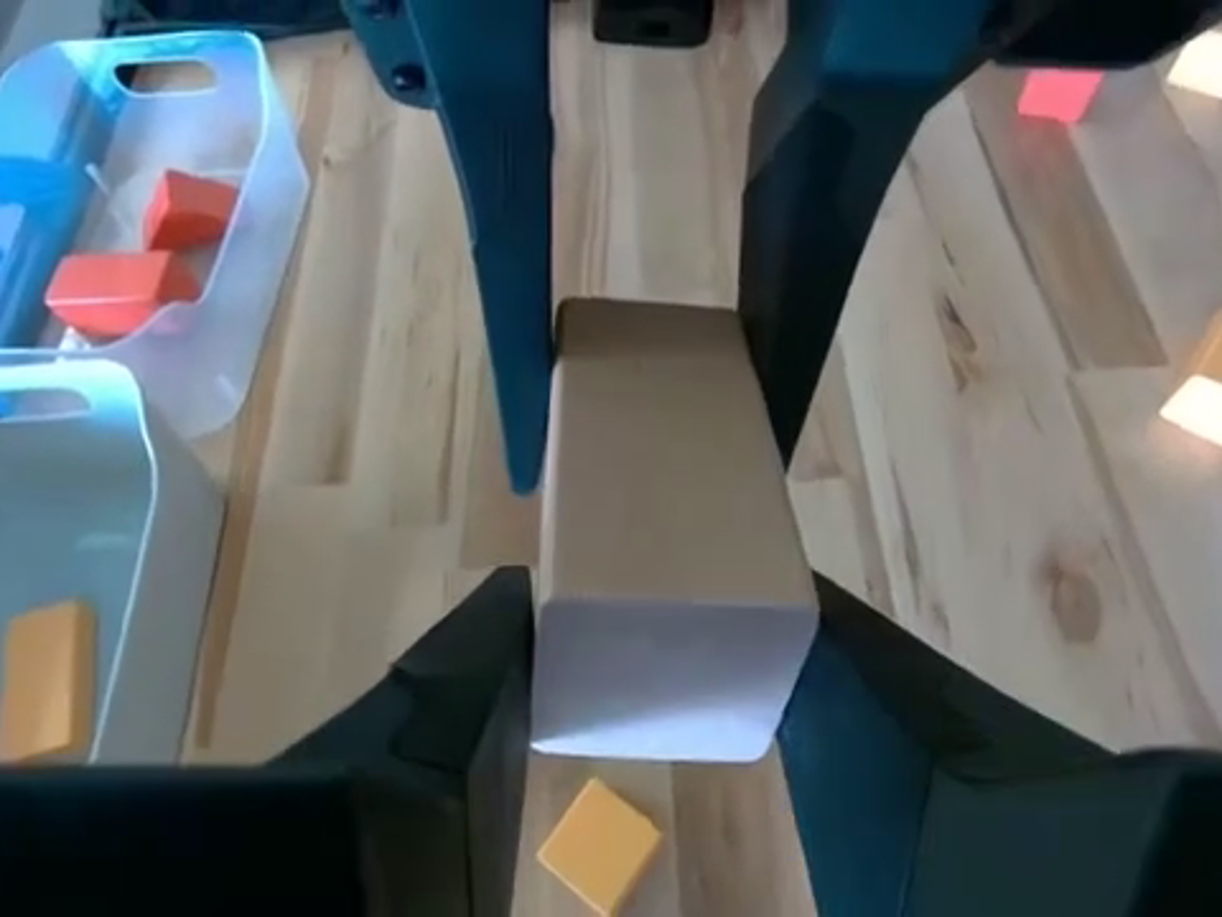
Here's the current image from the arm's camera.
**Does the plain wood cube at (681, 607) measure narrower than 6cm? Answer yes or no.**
yes

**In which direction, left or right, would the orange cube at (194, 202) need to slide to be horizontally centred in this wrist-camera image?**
right

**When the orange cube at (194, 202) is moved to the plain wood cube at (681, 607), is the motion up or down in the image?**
down

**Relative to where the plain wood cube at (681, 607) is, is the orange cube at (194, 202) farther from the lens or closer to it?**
farther

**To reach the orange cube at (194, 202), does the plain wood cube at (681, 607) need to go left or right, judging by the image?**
left

